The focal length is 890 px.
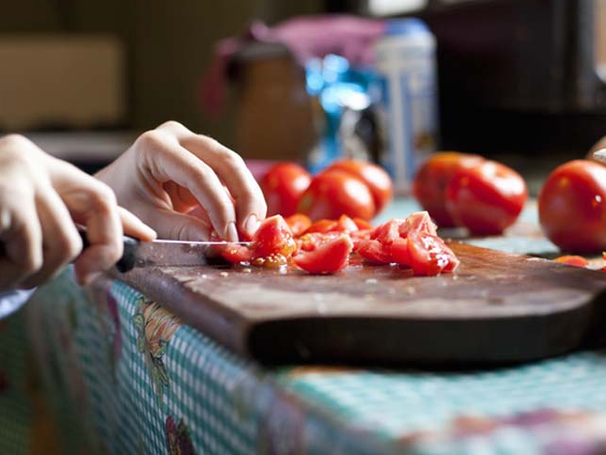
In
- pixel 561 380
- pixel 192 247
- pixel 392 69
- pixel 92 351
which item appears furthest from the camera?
pixel 392 69

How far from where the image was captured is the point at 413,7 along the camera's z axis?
2.26m

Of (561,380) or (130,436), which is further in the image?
(130,436)

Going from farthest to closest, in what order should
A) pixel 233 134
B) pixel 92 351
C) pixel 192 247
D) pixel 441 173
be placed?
pixel 233 134 → pixel 441 173 → pixel 92 351 → pixel 192 247

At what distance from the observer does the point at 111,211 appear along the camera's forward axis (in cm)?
56

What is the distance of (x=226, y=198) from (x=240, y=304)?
19 cm

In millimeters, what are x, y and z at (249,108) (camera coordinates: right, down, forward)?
(-138, -305, 2272)

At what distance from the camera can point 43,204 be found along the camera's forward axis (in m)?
0.51

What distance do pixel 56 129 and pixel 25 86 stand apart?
25 centimetres

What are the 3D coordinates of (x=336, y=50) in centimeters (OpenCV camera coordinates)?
(7, -39, 196)

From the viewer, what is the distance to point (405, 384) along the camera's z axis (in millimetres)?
472

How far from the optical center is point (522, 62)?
1.79 meters

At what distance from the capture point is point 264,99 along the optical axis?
2202 millimetres

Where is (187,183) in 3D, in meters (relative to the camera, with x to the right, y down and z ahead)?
(-0.10, -0.04, 0.74)

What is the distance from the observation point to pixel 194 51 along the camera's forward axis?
358 centimetres

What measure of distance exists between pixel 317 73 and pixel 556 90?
20.9 inches

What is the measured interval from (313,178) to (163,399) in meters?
0.51

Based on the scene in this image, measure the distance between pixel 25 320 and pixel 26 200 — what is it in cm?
77

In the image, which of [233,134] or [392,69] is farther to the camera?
[233,134]

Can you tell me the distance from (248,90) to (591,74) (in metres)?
0.94

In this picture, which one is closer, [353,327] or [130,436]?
[353,327]

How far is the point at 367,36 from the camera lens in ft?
6.35

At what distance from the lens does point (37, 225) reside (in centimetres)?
50
